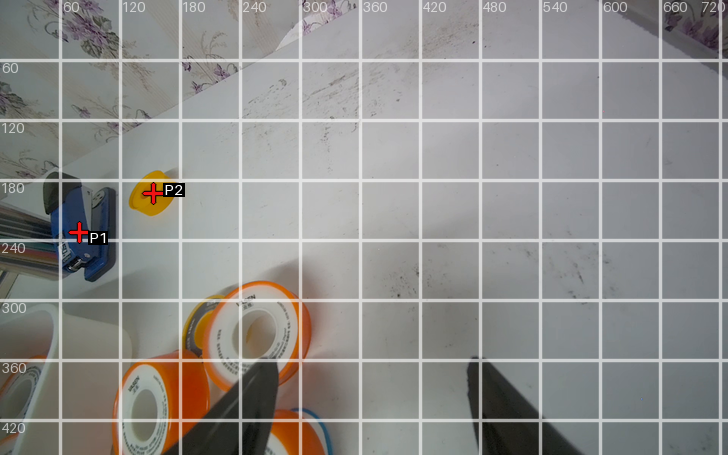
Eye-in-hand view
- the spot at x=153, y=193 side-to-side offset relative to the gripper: Left by 275 millimetres.
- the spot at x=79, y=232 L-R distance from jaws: Left by 352 millimetres.
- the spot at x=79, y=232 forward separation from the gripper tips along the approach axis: 209 millimetres.
